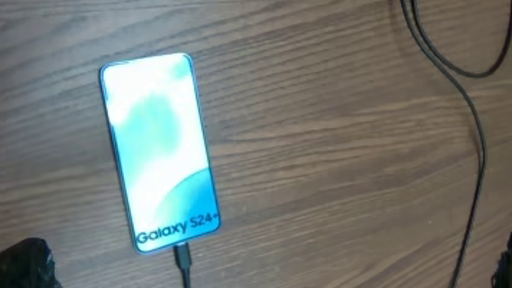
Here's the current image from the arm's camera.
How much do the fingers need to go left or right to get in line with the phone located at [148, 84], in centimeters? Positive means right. -11.2
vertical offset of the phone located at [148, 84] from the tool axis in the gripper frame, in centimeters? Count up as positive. -8.7
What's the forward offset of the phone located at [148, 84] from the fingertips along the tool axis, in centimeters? 28.3
